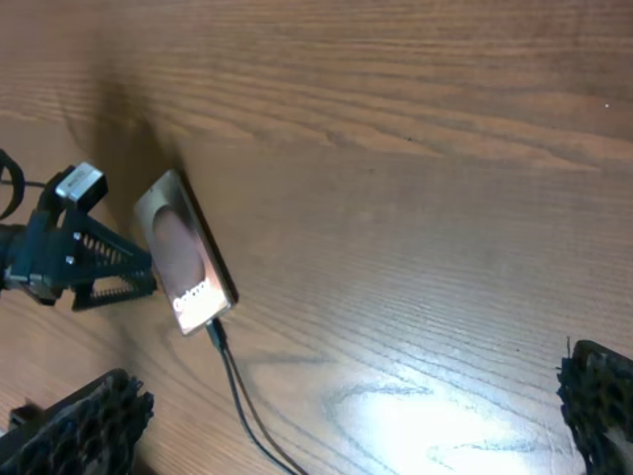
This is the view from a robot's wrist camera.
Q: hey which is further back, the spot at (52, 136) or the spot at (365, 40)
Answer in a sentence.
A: Comparing the spot at (365, 40) and the spot at (52, 136), the more distant object is the spot at (52, 136).
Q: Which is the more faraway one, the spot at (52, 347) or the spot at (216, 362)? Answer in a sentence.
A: Of the two, the spot at (52, 347) and the spot at (216, 362), the farther is the spot at (52, 347).
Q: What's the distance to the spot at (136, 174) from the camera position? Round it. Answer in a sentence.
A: Measured from the camera, the spot at (136, 174) is 49 centimetres away.
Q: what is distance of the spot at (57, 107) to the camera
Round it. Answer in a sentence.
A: The distance between the lens and the spot at (57, 107) is 57 centimetres.
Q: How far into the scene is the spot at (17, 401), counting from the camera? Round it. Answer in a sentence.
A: From the viewpoint of this photo, the spot at (17, 401) is 61 centimetres away.
